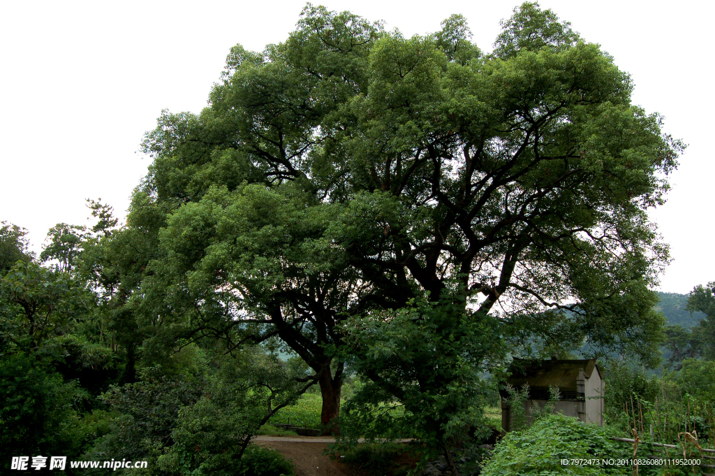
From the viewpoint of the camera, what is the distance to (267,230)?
11625mm

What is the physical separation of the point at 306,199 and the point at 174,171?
14.5 feet

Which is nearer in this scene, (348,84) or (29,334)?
(29,334)

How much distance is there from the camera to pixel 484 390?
1062cm

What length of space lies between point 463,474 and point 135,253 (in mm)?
11840

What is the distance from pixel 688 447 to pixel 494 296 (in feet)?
28.4

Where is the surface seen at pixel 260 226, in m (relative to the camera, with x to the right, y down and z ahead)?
(-2.56, -0.31, 12.22)

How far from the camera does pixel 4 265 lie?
95.2 feet

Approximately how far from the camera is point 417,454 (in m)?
13.9

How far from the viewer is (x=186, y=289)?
11945 millimetres

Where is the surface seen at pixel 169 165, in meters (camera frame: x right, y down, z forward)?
(-6.13, -2.37, 15.15)

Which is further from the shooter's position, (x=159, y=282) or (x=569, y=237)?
(x=569, y=237)

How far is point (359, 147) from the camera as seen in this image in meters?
12.7

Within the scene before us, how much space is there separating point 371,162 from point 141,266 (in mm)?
8204

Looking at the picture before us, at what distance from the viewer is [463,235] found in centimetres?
1633

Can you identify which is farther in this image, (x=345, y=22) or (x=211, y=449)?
(x=345, y=22)

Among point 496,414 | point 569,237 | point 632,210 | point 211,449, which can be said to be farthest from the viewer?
point 496,414

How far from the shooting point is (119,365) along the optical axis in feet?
62.6

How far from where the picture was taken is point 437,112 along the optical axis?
38.7 ft

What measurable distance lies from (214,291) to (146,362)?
20.1ft

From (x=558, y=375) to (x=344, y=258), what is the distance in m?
7.49

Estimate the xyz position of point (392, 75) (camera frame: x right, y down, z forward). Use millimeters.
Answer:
(925, -4267, 12188)

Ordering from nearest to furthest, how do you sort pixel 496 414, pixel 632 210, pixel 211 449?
pixel 211 449 → pixel 632 210 → pixel 496 414
